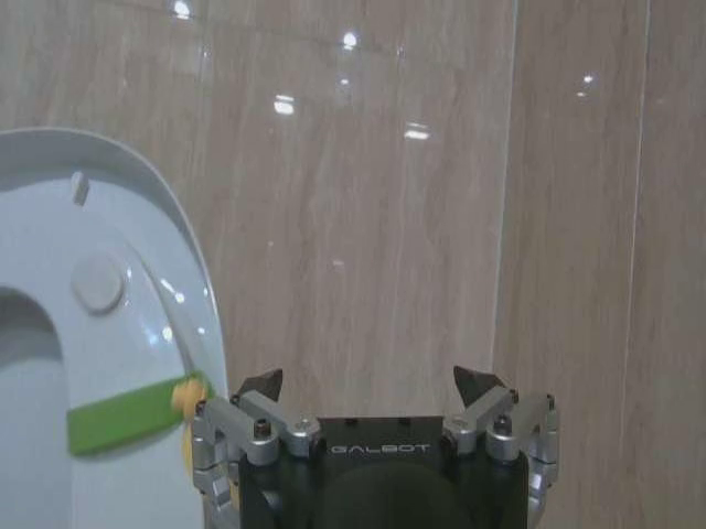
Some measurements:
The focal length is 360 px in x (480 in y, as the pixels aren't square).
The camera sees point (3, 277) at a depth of 239 mm.
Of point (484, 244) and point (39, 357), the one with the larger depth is point (484, 244).
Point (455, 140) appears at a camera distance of 562 mm.
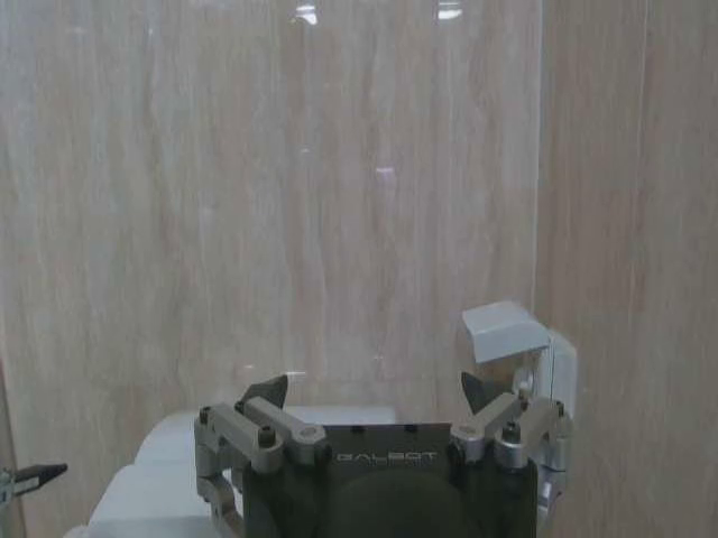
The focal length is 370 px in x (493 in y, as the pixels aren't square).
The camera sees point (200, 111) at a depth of 659 mm.
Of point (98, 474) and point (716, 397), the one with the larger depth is point (98, 474).
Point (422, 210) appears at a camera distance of 664 mm.
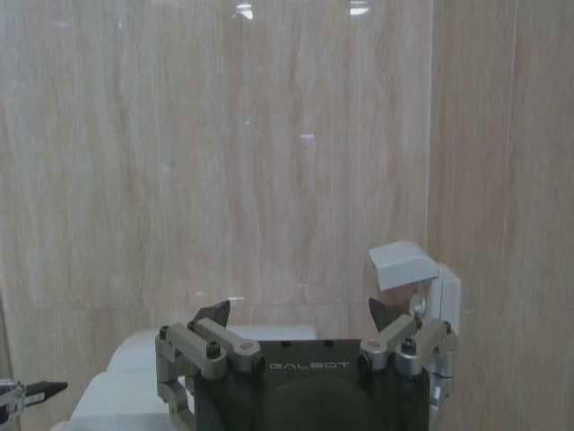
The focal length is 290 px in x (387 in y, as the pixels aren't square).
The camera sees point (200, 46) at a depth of 647 mm.
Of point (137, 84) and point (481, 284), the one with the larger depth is point (137, 84).
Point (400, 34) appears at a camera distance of 637 mm.
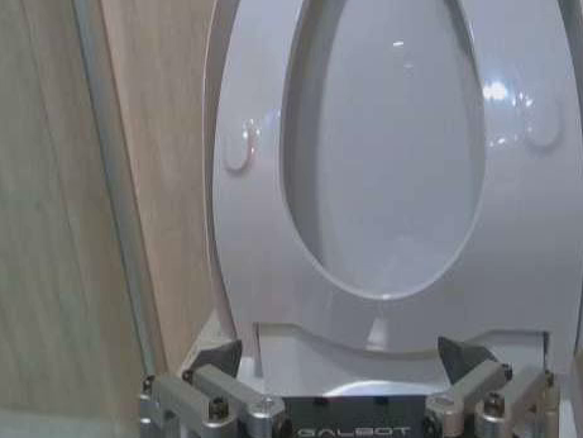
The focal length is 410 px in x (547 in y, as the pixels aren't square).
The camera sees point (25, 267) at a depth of 739 mm.
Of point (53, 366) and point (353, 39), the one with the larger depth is point (53, 366).
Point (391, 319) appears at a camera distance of 417 mm.
